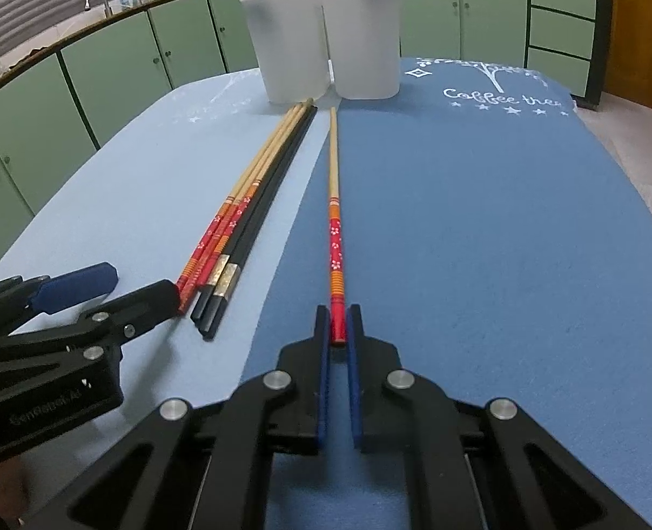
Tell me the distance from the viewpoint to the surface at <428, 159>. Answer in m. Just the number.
0.212
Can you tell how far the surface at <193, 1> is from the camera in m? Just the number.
1.255
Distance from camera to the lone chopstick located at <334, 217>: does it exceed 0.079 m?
Yes.
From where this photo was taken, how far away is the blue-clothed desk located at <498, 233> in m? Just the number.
0.158
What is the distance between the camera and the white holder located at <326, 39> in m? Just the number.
0.263
